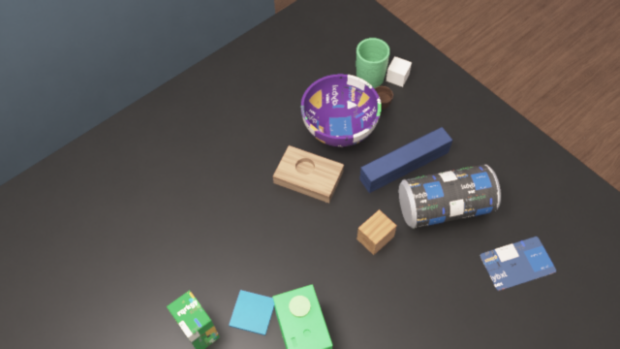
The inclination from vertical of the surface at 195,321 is 90°.
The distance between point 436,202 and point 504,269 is 13 cm.
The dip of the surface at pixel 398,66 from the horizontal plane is 1°.
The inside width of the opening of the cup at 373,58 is 4 cm.
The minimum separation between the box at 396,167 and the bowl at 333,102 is 4 cm.
